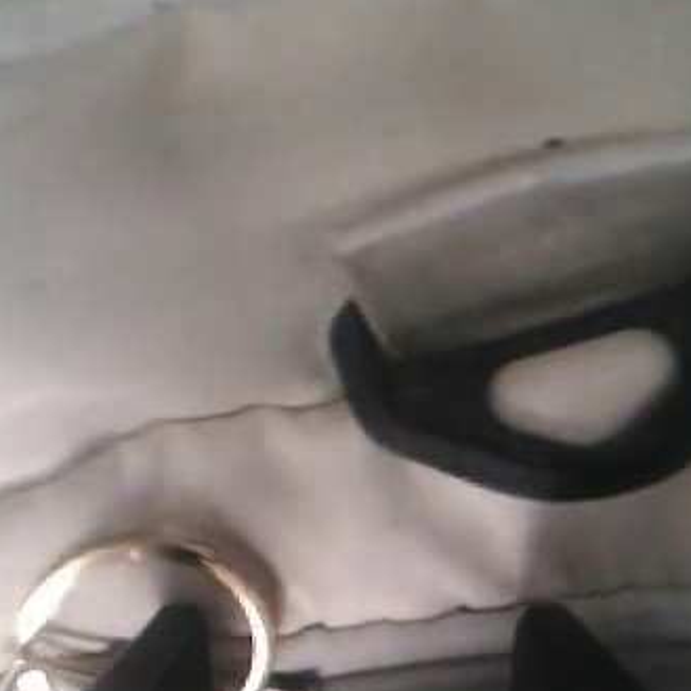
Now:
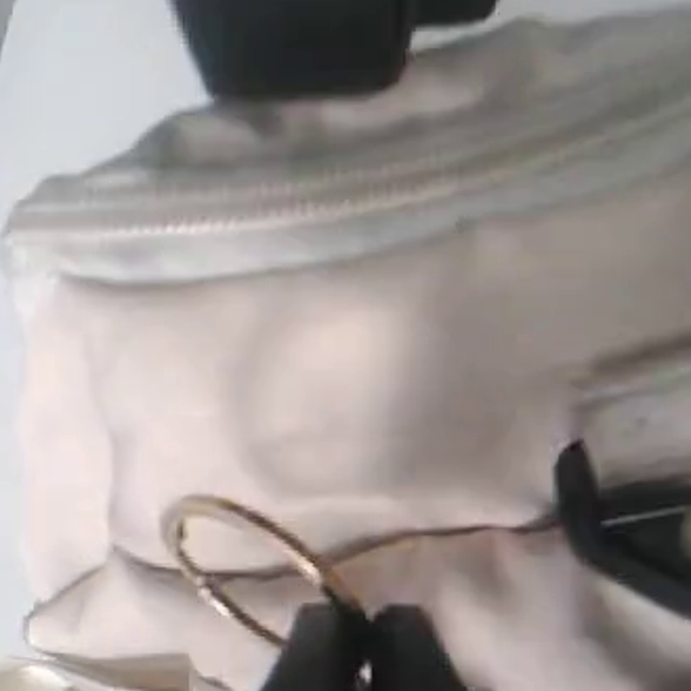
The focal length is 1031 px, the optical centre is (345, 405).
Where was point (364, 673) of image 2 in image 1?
on the gripper
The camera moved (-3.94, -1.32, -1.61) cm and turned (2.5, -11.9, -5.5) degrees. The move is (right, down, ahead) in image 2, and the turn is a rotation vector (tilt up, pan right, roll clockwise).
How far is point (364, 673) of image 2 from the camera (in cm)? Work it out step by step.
In image 1: it moves with the camera, so can't triangulate
Estimated depth ~ 9.9 cm
